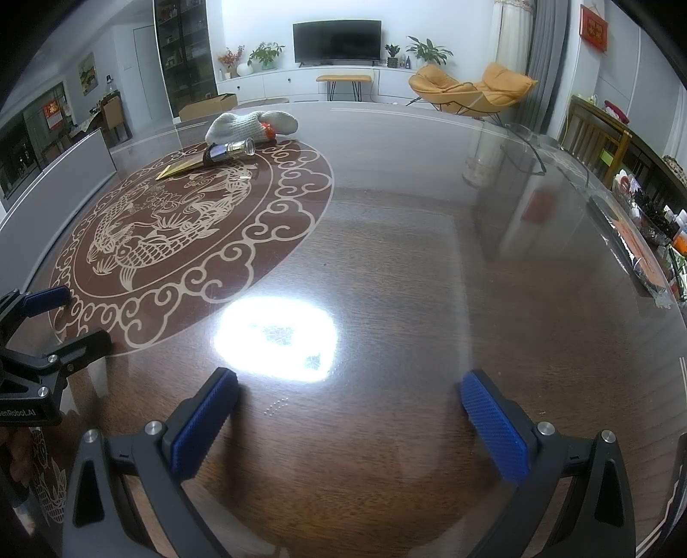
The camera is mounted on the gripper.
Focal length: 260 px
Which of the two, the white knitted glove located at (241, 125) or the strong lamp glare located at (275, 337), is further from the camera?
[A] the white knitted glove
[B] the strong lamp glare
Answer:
[A]
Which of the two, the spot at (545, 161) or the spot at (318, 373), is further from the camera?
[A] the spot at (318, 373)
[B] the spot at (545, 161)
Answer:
[B]
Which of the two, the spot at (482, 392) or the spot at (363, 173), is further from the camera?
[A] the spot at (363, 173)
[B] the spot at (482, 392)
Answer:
[A]
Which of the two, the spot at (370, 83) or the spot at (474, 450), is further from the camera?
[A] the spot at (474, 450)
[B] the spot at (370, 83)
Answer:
[B]
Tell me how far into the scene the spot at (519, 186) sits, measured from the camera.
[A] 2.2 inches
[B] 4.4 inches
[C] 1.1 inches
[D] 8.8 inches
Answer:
[D]
